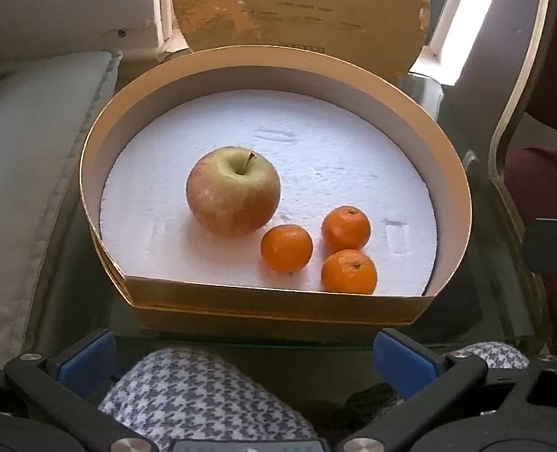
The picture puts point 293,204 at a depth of 418 mm.
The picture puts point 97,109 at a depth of 475 mm.
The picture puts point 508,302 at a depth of 431 mm.
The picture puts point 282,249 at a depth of 346 mm.
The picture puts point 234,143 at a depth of 461 mm.
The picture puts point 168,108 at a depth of 480 mm.
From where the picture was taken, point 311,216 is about 413 mm away.
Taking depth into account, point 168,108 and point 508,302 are 491 mm apart.
